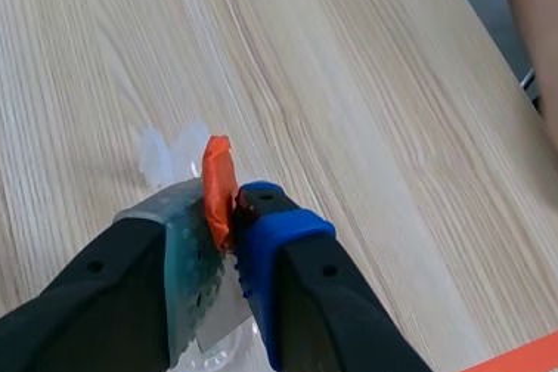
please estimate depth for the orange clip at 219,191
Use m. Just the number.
0.119
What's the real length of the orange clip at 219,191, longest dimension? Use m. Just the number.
0.024
